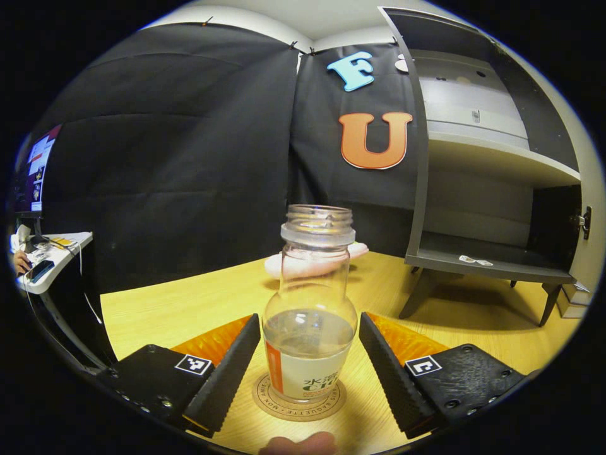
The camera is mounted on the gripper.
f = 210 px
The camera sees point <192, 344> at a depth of 9 cm.
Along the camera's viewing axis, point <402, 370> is 6 cm out.
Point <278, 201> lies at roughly 89 cm from the camera.
